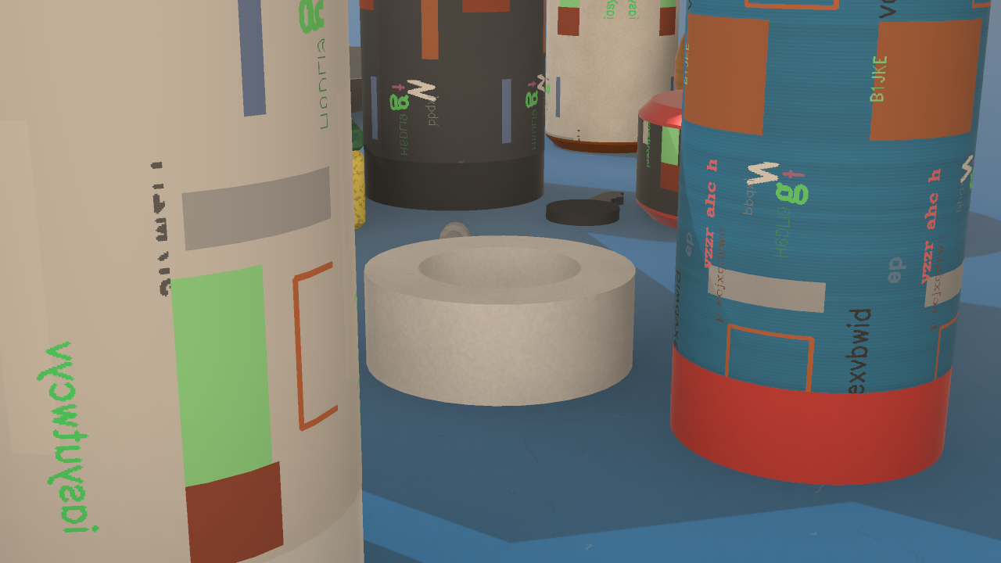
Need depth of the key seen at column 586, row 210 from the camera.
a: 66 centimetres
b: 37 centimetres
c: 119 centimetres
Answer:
b
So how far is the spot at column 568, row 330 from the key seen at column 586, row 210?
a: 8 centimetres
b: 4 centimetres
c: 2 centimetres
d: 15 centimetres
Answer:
d
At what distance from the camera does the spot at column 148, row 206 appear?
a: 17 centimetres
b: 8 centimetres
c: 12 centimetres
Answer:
c
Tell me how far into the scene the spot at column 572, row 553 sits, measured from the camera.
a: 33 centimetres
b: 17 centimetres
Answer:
b
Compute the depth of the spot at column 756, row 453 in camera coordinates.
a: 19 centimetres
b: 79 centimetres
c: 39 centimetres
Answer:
a
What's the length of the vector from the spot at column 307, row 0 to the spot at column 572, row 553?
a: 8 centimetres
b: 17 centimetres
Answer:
a
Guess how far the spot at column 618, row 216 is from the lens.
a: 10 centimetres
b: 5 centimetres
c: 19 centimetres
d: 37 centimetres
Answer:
d
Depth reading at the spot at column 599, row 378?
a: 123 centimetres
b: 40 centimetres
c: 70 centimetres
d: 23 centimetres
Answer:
d
